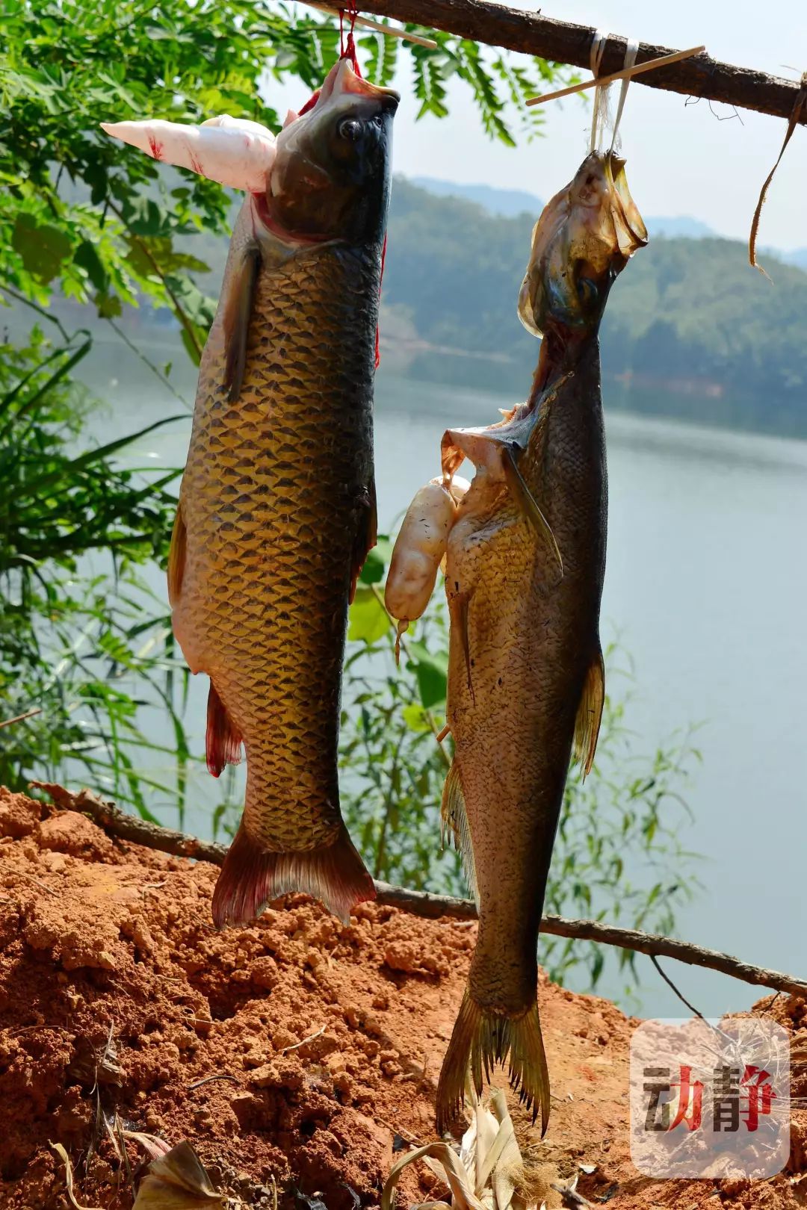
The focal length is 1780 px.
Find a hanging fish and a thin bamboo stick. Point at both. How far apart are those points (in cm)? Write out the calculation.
Hanging fish: at (531, 624), depth ~ 115.2 cm
Thin bamboo stick: at (617, 75), depth ~ 114.8 cm
Difference across the image ~ 36.0 cm
Depth difference = 115.2 - 114.8 = 0.4 cm
Total distance = sqrt(difference across the image**2 + depth difference**2) = sqrt(36.0**2 + 0.4**2) = 36.0 cm
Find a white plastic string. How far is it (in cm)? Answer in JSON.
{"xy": [599, 91], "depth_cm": 117.3}
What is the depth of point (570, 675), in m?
1.164
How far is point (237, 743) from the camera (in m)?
1.160
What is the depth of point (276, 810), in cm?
114.6
